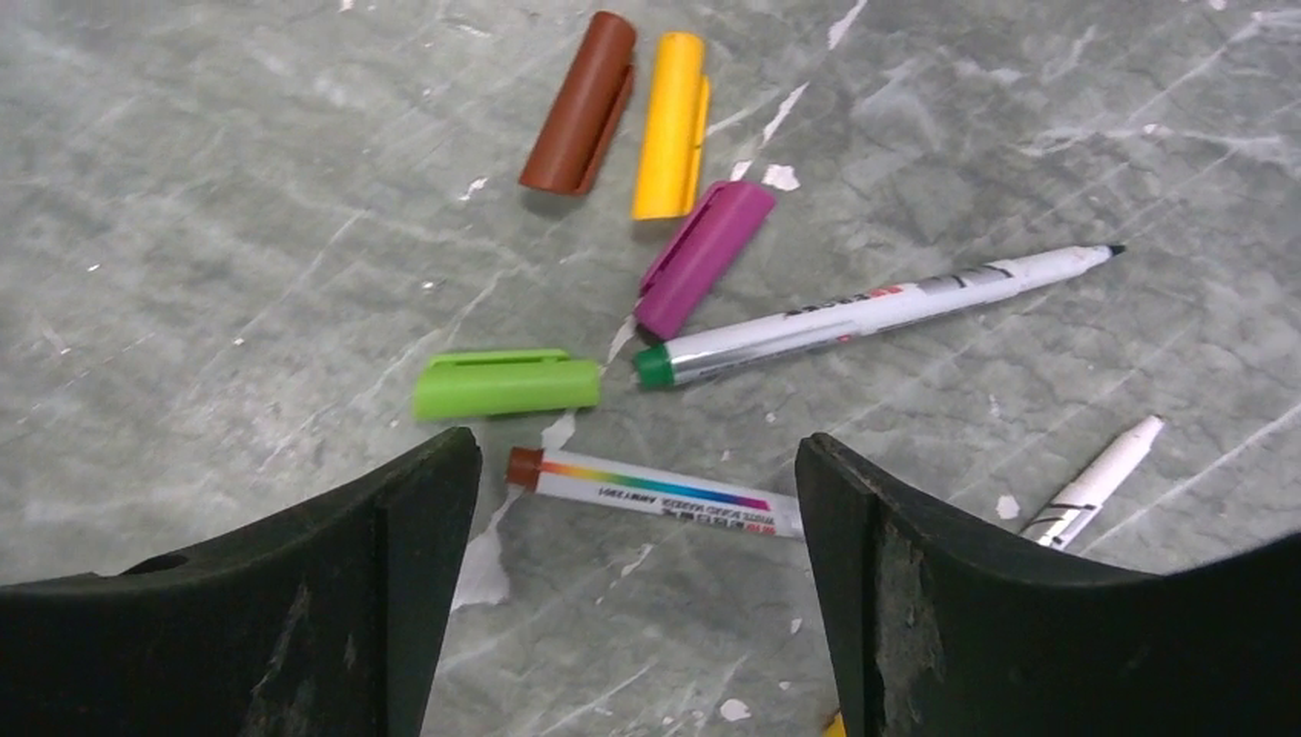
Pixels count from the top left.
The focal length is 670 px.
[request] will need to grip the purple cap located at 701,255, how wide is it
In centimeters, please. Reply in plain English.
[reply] The purple cap located at 701,255 measures 1.5 cm across.
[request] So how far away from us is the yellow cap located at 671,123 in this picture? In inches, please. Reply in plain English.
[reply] The yellow cap located at 671,123 appears at a camera distance of 5.9 in.
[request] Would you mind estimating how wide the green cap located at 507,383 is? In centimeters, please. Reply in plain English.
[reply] A gripper closing on the green cap located at 507,383 needs an opening of about 1.5 cm.
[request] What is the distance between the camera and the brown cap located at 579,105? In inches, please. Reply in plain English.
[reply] The brown cap located at 579,105 is at a depth of 5.7 in.
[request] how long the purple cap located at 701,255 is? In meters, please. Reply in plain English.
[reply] Lengthwise, the purple cap located at 701,255 comes in at around 0.043 m.
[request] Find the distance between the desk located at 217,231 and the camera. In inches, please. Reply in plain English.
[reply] The camera sees the desk located at 217,231 at a depth of 5.8 in.
